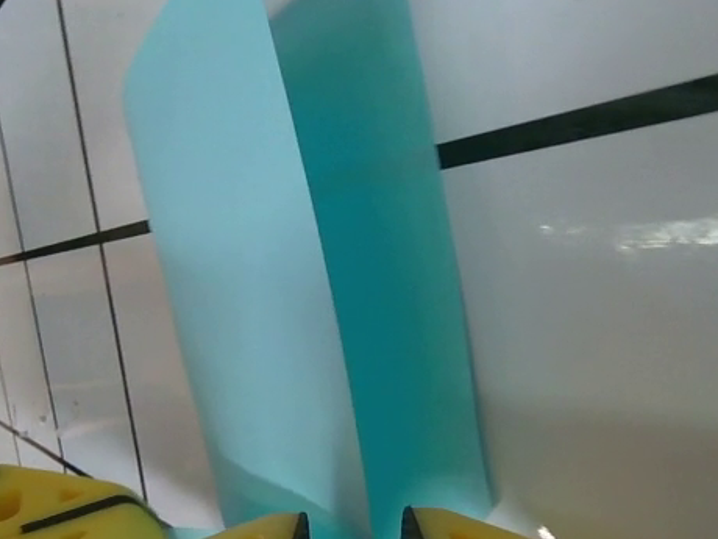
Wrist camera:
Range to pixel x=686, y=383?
3 inches
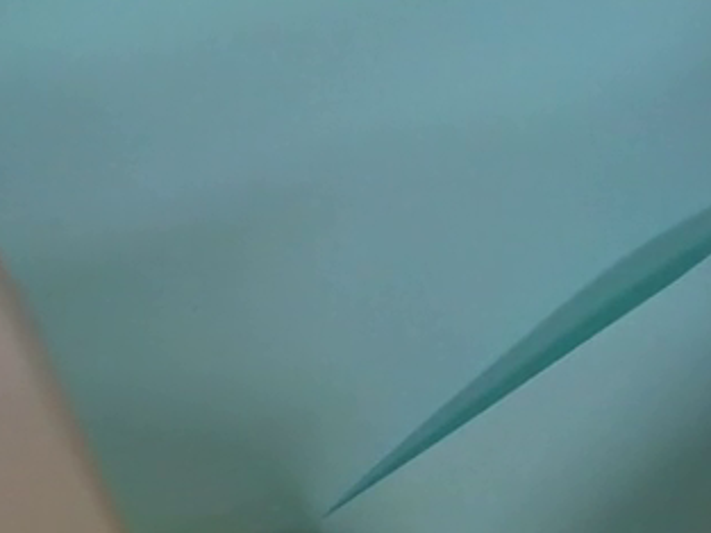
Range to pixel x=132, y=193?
4 inches
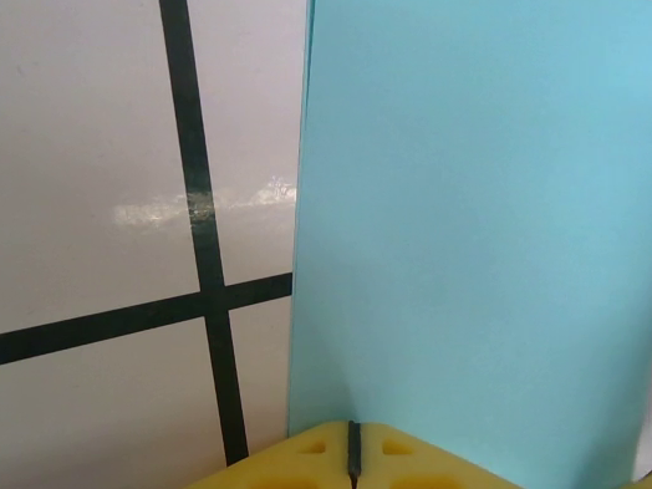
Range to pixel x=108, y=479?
3 inches
